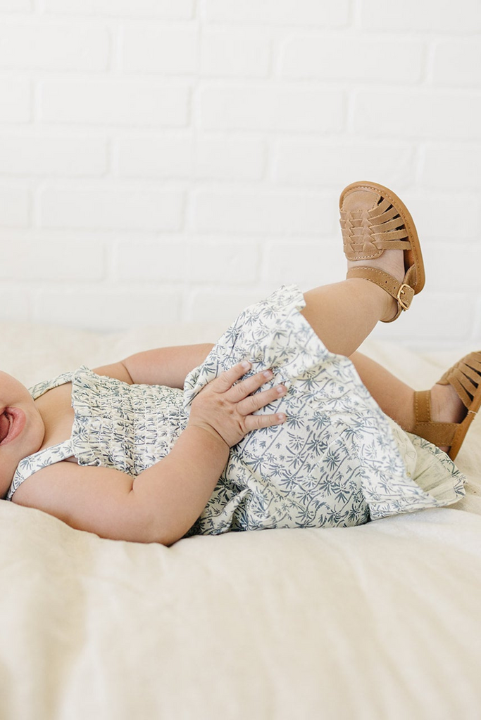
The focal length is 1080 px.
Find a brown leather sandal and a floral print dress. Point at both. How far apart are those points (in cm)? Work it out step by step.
Brown leather sandal: pixel (379, 235), depth: about 103.6 cm
Floral print dress: pixel (273, 458), depth: about 93.7 cm
Gap in the image plane: about 23.1 cm
Depth gap = 103.6 - 93.7 = 9.9 cm
Total distance = sqrt(gap in the image plane^2 + depth gap^2) = sqrt(23.1^2 + 9.9^2) = 25.1 cm
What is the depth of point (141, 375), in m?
1.12
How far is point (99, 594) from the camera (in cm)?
78.0
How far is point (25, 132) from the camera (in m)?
1.35
